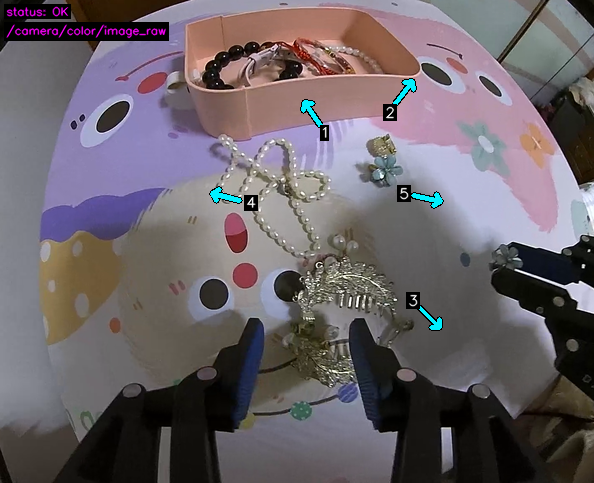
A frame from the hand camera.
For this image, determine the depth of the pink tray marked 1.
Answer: About 15.5 centimetres.
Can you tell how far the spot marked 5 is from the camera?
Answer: About 17.0 centimetres.
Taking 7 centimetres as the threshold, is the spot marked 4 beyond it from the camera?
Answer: Yes.
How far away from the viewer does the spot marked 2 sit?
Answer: About 15.1 centimetres.
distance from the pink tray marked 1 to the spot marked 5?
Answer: About 12.0 centimetres.
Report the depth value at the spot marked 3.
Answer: About 14.5 centimetres.
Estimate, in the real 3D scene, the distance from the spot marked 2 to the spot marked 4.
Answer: About 16.6 centimetres.
